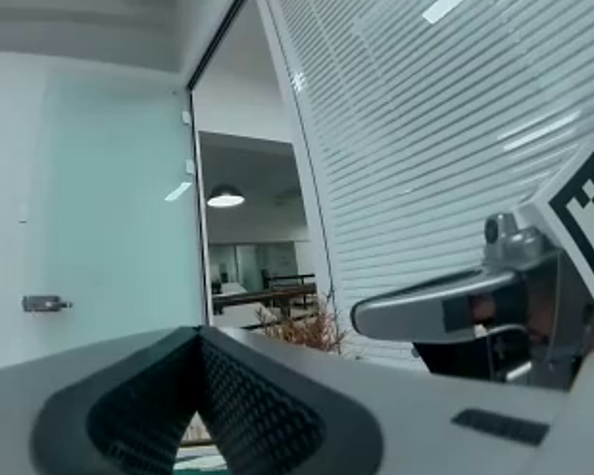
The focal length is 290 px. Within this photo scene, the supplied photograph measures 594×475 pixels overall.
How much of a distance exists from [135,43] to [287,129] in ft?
4.542

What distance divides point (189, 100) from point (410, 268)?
62.83 inches

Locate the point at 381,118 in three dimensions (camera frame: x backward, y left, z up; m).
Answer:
(-0.656, -0.205, 0.264)

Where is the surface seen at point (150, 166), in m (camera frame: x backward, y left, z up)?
(-1.392, 0.775, 0.379)

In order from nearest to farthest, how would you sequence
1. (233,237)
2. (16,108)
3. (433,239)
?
(433,239), (16,108), (233,237)

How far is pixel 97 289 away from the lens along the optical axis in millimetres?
1157

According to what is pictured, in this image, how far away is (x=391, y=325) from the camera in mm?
206

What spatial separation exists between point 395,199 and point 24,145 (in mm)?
1639

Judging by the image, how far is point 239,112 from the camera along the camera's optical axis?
6.680 feet

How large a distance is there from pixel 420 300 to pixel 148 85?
6.055 ft

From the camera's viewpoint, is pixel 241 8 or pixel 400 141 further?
pixel 241 8

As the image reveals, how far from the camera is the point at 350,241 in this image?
2.412 ft

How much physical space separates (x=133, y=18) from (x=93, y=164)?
4.596 ft

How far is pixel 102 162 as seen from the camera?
1.233 meters

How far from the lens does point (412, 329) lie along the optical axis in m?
0.198

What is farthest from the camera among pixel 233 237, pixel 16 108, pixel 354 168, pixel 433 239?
pixel 233 237

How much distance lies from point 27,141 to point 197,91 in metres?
1.148

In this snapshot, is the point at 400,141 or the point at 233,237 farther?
the point at 233,237

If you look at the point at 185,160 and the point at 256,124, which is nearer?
the point at 185,160

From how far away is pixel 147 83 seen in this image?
1.442 metres

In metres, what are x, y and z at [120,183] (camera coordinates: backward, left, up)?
(-1.280, 0.896, 0.264)

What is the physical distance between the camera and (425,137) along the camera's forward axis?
58.3 cm

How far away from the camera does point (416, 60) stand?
1.873 ft
